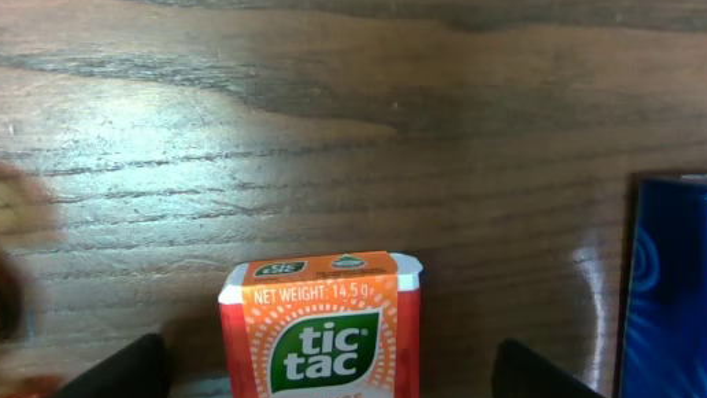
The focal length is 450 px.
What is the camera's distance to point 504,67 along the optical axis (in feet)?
0.33

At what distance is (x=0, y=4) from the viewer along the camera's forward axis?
8.3 cm

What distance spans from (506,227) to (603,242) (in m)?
0.03

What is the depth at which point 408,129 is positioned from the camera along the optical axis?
9.9cm

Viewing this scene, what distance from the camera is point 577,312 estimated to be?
0.364ft

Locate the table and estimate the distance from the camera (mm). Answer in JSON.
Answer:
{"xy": [443, 91], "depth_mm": 99}

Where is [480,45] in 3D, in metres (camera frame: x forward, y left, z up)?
(0.099, -0.027, 0.033)

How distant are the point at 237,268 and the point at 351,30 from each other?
5.6cm

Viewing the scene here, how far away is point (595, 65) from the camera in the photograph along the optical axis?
0.339 feet

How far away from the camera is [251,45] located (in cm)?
9.1

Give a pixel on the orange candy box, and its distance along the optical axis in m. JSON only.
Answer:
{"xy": [319, 345], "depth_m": 0.084}

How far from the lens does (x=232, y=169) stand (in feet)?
0.31

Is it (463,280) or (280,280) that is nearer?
(280,280)

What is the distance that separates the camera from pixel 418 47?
0.10 metres

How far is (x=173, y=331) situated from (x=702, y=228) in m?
0.11

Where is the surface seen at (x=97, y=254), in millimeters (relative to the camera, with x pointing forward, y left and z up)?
(92, 56, -12)

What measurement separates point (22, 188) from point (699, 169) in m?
0.15
